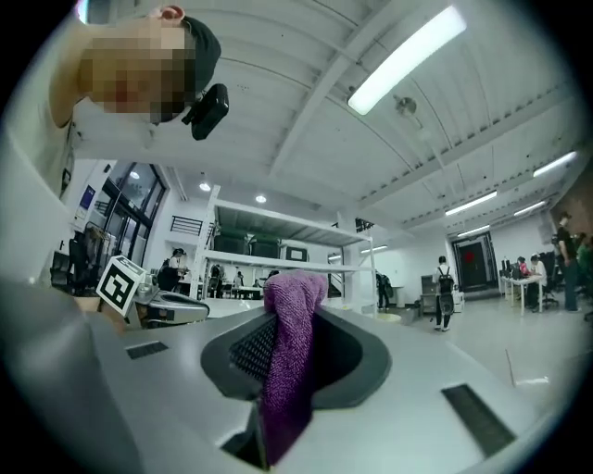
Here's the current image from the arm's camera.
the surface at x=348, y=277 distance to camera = 84.1 in
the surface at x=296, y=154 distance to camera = 70.9 in
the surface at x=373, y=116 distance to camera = 45.1 in
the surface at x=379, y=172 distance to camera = 78.2 in
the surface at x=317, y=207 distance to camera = 234.5 in
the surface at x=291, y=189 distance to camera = 86.3 in
